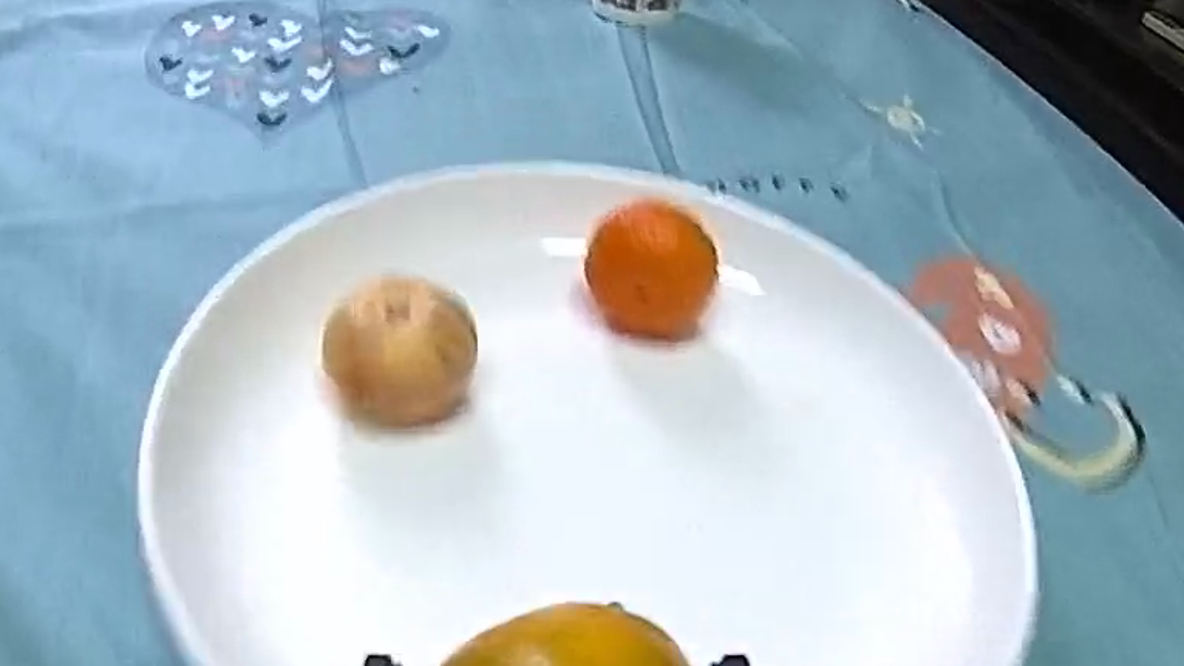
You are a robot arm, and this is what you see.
Determine if the white plate at (863,538) sits right or left of the small orange at (649,268) in the picture.
Answer: right
Can you tell me if the small orange at (649,268) is right or left of the tan fruit at (399,353) in this shot?
Answer: right
The white plate at (863,538) is the goal: which vertical direction on screen gets the small orange at (649,268) there?
Answer: down
If you start at the white plate at (863,538) and move toward the tan fruit at (399,353) in the picture, do you go down or up?
Answer: up
